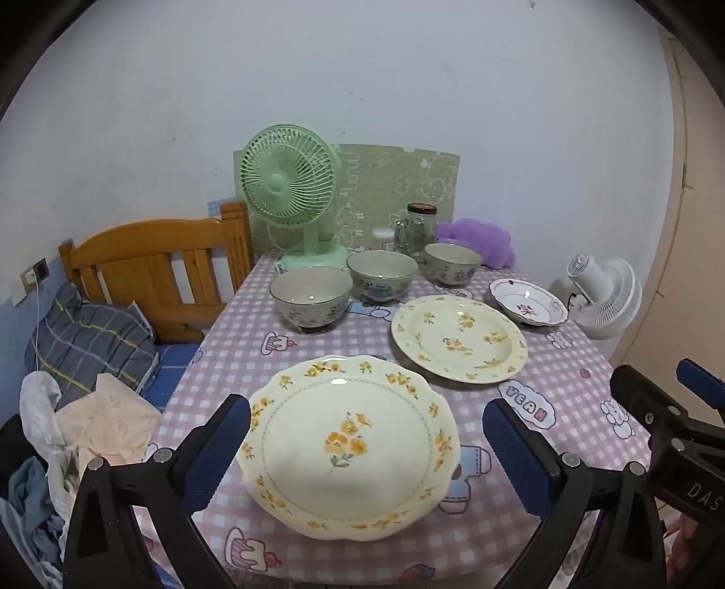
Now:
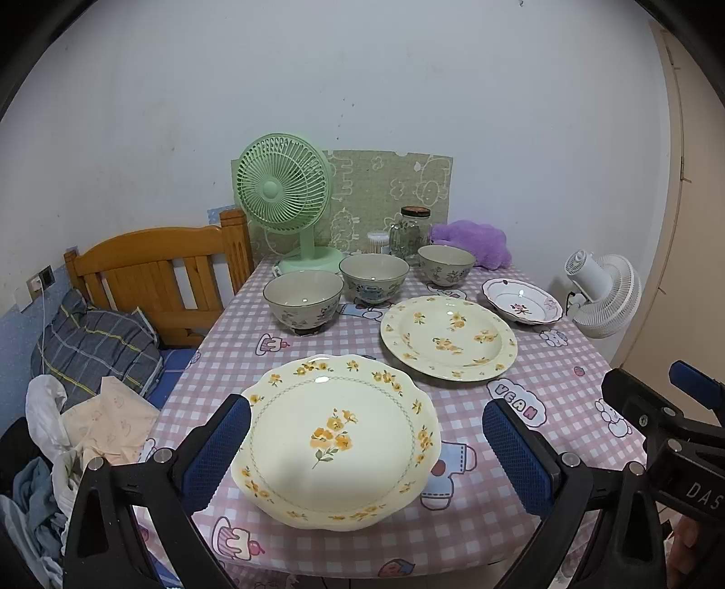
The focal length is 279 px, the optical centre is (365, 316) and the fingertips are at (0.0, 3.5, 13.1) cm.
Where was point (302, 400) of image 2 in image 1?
[313, 403]
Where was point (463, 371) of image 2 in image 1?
[476, 373]
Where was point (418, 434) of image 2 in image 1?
[435, 437]
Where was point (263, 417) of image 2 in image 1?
[274, 421]
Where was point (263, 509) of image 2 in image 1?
[279, 518]
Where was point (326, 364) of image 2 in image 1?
[338, 366]
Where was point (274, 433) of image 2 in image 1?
[286, 438]
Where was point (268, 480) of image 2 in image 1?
[281, 487]
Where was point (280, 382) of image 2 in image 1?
[290, 384]
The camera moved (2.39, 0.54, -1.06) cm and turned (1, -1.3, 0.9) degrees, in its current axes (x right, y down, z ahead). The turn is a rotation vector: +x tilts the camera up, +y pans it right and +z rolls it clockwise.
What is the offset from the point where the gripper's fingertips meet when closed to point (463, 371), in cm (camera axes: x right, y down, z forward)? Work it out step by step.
In image 1: (476, 373)
Lens distortion: too large to triangulate
Estimated depth ≈ 32.0 cm
Right of the camera ≈ 11.9 cm
Down from the camera ≈ 6.6 cm
Offset = (right, down, depth) − fingertips = (11.9, 6.6, 32.0) − (0.0, 3.5, 13.1) = (11.9, 3.1, 18.9) cm
Between the fingers? no
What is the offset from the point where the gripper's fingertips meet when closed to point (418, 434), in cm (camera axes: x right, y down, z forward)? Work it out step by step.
In image 1: (435, 437)
Lens distortion: too large to triangulate
Estimated depth ≈ 25.8 cm
Right of the camera ≈ 5.3 cm
Down from the camera ≈ 11.8 cm
Offset = (right, down, depth) − fingertips = (5.3, 11.8, 25.8) − (0.0, 3.5, 13.1) = (5.3, 8.3, 12.7) cm
Between the fingers? no
